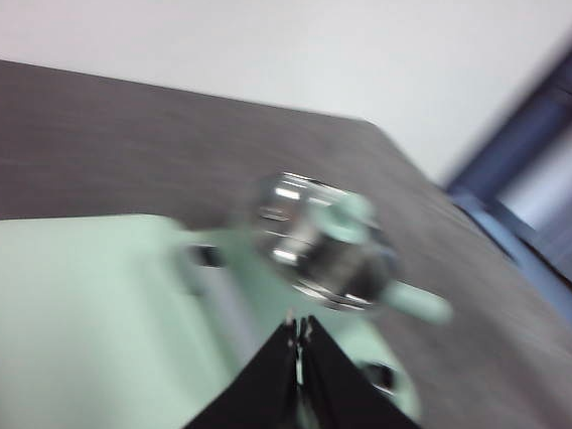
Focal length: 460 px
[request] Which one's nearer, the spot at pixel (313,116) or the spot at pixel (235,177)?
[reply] the spot at pixel (235,177)
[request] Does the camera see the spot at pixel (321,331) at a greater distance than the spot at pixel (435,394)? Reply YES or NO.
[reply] NO
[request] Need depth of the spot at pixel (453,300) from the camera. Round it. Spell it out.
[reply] twenty-eight inches
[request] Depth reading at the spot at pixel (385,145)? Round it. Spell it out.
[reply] forty-three inches
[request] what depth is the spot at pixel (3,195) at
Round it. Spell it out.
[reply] eighteen inches
